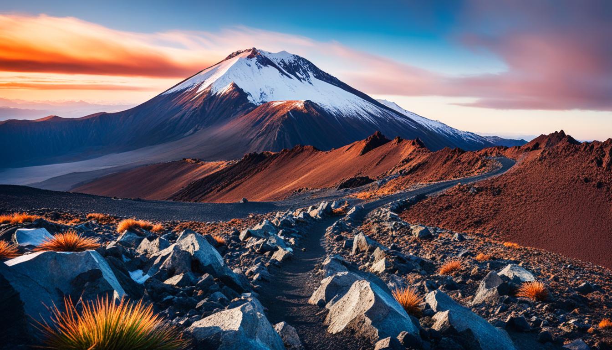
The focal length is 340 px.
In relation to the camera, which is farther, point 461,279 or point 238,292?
point 461,279

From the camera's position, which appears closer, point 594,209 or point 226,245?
point 226,245

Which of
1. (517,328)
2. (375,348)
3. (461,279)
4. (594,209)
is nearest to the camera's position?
(375,348)

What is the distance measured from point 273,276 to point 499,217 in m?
16.1

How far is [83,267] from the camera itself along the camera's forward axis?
492 centimetres

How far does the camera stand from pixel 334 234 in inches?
730

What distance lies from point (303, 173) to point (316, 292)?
55.4 metres

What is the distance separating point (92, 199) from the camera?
29547 mm

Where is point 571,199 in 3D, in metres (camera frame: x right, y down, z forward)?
(15.41, 1.41, 19.92)

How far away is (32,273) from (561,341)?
890 centimetres

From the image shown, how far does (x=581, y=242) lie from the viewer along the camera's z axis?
1642cm

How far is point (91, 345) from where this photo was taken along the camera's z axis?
3.47 meters

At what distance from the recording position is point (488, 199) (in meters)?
22.8

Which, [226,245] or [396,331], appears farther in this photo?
[226,245]

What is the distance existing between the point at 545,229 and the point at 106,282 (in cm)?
2037

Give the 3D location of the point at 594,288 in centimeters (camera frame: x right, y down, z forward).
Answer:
(765, 301, 909)

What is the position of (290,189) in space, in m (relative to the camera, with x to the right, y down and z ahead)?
(-2.46, 2.32, 53.81)

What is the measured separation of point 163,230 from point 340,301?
14750 millimetres

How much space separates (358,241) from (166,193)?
74.3 metres

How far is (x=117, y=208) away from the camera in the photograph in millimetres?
27469

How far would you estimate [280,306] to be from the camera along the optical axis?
24.8 ft

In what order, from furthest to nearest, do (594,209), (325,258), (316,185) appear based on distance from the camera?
(316,185), (594,209), (325,258)

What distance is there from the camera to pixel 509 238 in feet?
59.1
